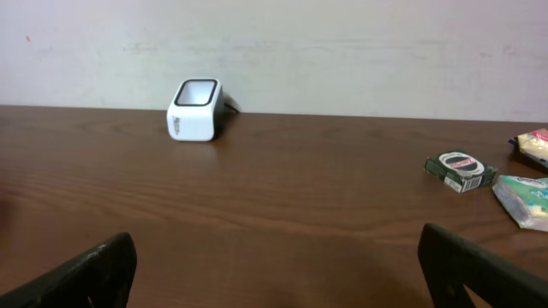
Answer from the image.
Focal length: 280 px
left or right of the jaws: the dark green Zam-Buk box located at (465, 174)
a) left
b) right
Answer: b) right
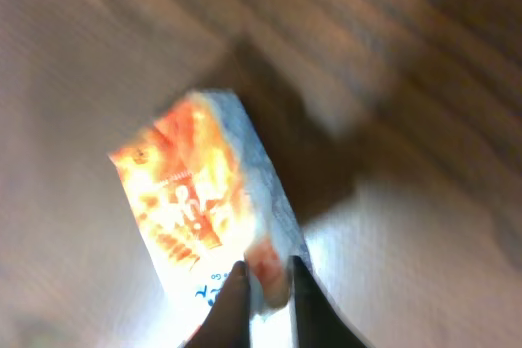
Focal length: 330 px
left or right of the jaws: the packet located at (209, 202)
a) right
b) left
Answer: b) left
